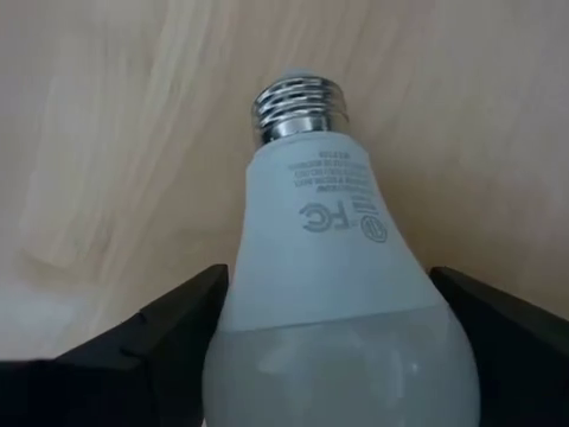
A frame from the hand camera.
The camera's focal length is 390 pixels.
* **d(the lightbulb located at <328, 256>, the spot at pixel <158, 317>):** 3 cm
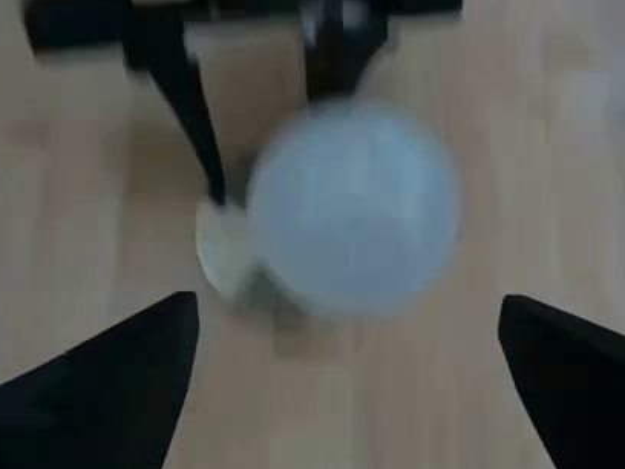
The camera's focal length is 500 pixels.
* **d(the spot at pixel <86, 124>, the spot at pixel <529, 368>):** 26 cm
